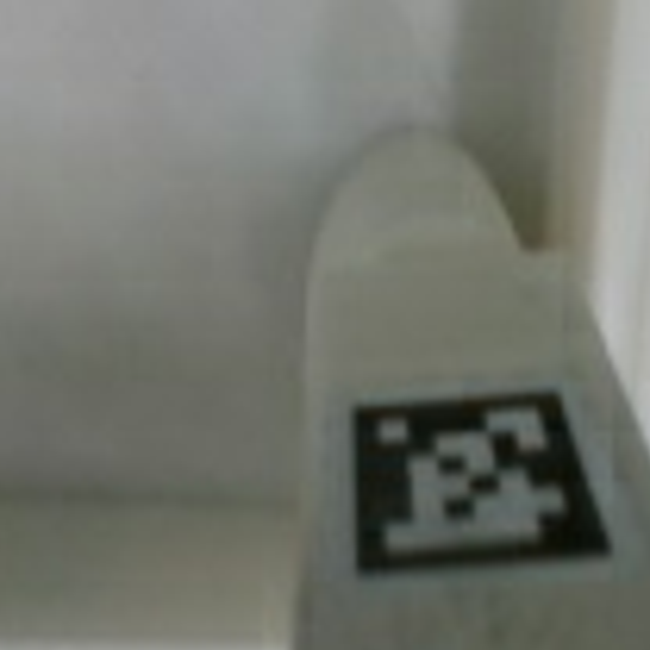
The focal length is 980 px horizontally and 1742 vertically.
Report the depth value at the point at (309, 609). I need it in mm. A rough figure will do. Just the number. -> 74
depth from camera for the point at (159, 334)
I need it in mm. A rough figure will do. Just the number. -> 150
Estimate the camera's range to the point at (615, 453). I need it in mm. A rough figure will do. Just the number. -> 86
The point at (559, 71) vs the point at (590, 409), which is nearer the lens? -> point at (590, 409)
